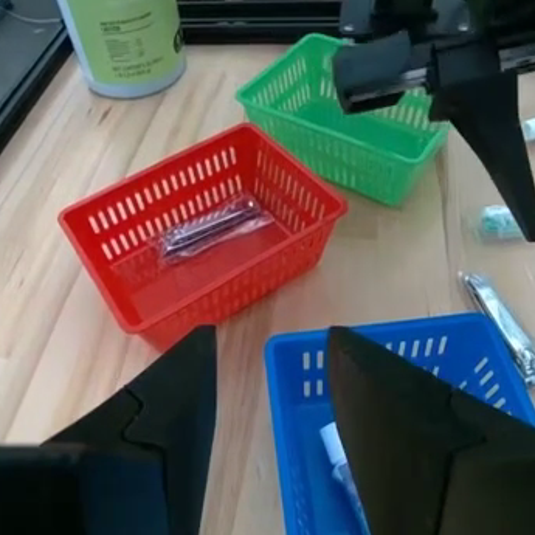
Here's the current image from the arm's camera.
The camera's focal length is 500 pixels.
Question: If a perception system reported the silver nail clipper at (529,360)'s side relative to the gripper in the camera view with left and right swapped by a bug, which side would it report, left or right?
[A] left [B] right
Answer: [A]

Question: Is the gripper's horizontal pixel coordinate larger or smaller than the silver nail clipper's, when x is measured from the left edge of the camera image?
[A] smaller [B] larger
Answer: [A]

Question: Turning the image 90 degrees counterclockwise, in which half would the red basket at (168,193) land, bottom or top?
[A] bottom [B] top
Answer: [A]

